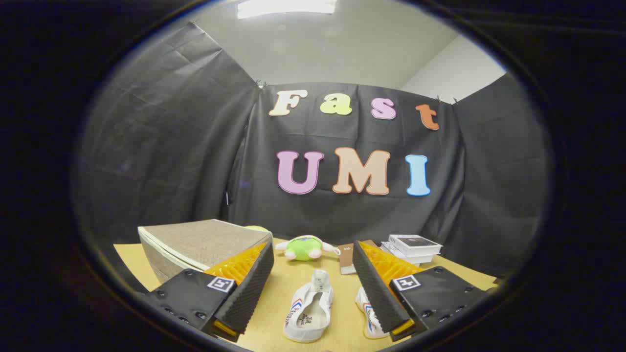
Q: Which one is more in the foreground, point x=403, y=128 or point x=267, y=83?
A: Point x=403, y=128 is closer.
Q: Relative to the camera, is point x=342, y=155 nearer than point x=301, y=76? Answer yes or no.
A: Yes
Q: Which sits further from the lens, point x=302, y=71 or point x=275, y=281?
A: Point x=302, y=71 sits farther back.
Q: What distance is point x=370, y=94 from the camera at, in inches? No need to be exact.
A: About 43 inches.
